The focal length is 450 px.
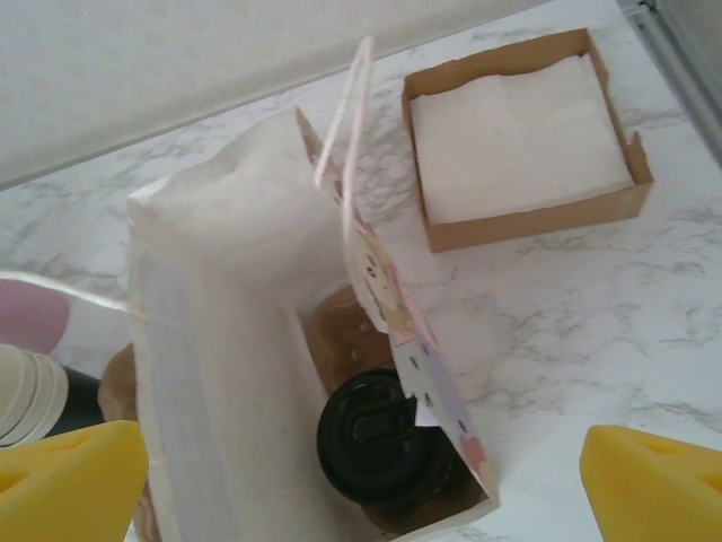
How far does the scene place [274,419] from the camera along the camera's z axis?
0.302 metres

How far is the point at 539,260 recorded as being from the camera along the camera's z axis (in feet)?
1.445

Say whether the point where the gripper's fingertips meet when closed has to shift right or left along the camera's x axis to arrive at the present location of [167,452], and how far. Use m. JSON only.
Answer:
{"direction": "left", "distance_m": 0.085}

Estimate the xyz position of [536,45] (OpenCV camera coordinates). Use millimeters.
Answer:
(195, -254, 488)

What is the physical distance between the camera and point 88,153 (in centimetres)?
73.6

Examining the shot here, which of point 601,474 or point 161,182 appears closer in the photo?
point 601,474

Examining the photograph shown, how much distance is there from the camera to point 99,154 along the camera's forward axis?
726 mm

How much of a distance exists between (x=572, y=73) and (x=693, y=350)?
1.033 ft

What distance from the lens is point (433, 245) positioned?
461 millimetres

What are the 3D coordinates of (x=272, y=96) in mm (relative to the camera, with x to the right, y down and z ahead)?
(-131, -264, 655)

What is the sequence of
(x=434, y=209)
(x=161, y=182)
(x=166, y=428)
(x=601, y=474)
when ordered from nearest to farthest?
(x=601, y=474) < (x=166, y=428) < (x=161, y=182) < (x=434, y=209)

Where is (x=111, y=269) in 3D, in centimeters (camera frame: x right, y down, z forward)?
(-34.3, -0.7, 60.7)

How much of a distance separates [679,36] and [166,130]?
713mm

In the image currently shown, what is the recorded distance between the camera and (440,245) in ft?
1.514

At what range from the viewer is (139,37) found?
57.8 centimetres

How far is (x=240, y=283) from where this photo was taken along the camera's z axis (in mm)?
346

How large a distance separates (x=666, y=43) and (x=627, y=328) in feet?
1.211

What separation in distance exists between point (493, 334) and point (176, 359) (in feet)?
0.967

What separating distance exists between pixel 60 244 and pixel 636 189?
74.4 cm

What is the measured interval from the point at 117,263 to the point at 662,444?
0.656 m

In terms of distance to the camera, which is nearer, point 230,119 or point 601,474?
point 601,474

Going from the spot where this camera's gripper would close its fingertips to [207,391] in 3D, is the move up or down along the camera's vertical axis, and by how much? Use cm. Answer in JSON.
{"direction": "down", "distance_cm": 2.8}

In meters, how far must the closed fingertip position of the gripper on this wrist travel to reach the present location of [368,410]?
0.204

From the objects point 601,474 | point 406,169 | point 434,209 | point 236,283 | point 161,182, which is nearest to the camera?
point 601,474

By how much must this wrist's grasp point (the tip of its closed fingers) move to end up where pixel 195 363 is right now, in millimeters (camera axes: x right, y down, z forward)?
(-92, 13, 153)

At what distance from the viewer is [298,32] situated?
59.8 cm

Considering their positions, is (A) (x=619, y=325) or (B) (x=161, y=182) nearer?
(B) (x=161, y=182)
